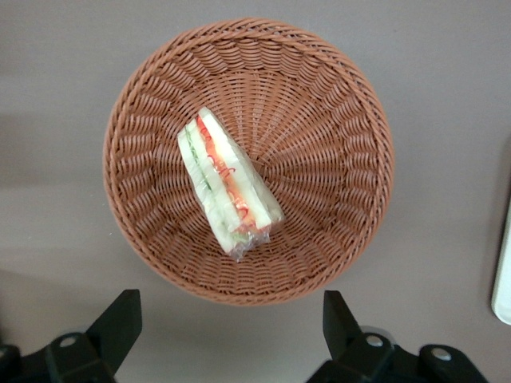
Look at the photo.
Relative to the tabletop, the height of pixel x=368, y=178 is 4.4 cm.
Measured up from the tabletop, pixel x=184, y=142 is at 4.6 cm.
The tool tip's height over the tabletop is 21.7 cm.
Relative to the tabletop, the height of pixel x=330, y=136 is 1.6 cm.
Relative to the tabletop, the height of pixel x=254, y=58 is 2.9 cm.
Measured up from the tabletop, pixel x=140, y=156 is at 2.6 cm.
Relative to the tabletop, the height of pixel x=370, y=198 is 5.2 cm.
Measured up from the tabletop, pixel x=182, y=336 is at 0.0 cm.
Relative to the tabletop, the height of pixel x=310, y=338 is 0.0 cm.
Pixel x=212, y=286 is 4.8 cm above the tabletop.
